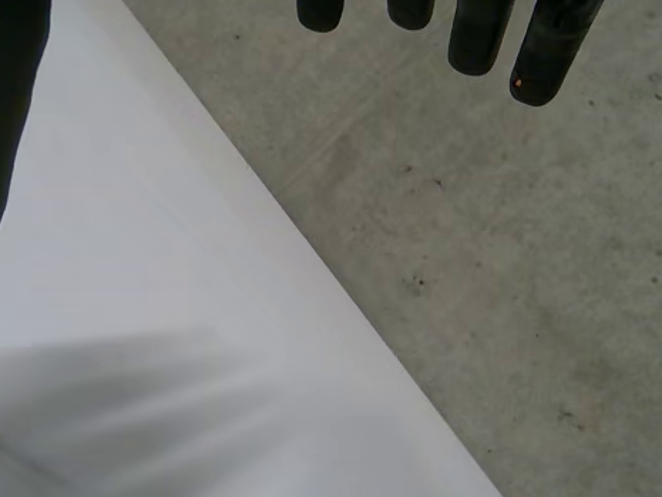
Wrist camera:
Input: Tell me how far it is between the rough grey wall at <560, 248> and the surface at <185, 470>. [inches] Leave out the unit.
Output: 19.1
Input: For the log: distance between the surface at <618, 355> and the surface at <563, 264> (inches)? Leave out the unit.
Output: 4.1
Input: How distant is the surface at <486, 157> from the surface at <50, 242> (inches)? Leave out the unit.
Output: 19.4
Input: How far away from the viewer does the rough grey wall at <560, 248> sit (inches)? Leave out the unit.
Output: 24.1
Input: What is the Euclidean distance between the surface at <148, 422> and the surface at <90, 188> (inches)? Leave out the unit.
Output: 6.8
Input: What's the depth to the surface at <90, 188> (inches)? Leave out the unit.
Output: 14.0
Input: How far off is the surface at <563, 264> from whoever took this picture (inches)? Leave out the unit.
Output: 24.0
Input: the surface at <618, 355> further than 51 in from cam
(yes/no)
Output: no
